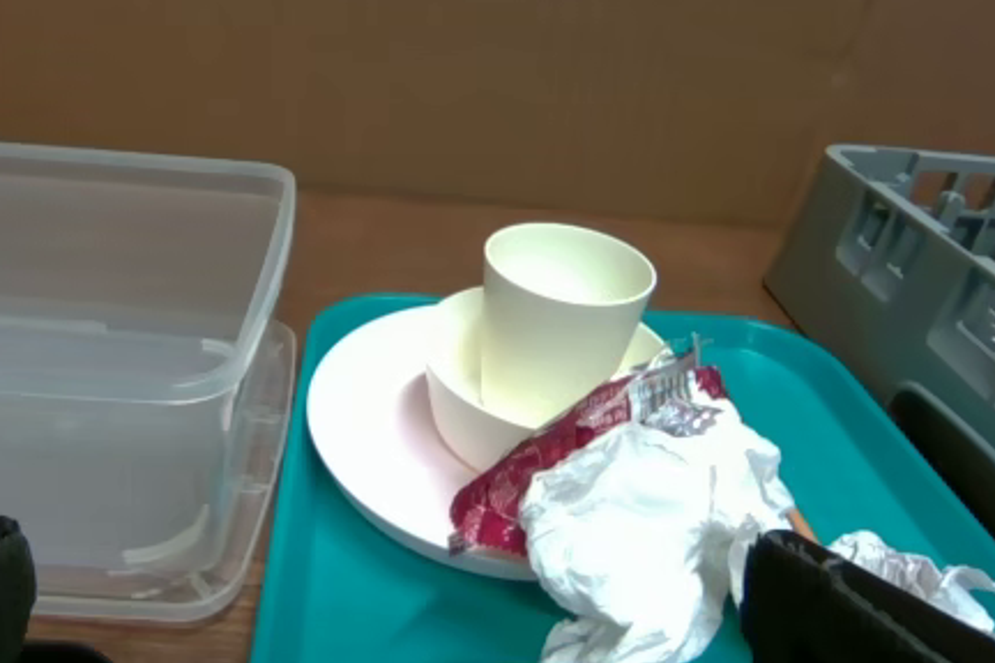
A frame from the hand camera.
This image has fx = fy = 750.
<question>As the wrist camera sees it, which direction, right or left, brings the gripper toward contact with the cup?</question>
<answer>right</answer>
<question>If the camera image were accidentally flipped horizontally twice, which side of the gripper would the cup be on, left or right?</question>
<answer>right</answer>
